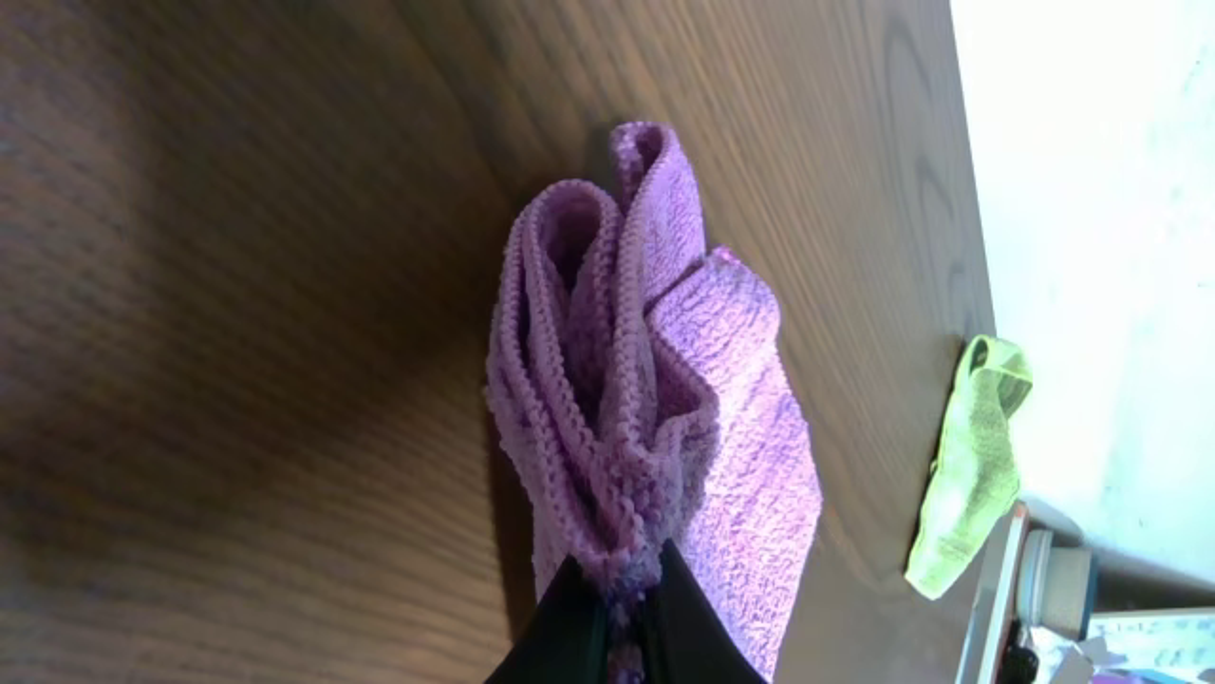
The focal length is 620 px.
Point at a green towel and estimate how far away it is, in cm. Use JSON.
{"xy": [976, 477], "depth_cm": 57.4}
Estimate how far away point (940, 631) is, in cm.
65.4
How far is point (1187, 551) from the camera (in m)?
1.032
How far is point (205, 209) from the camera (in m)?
0.103
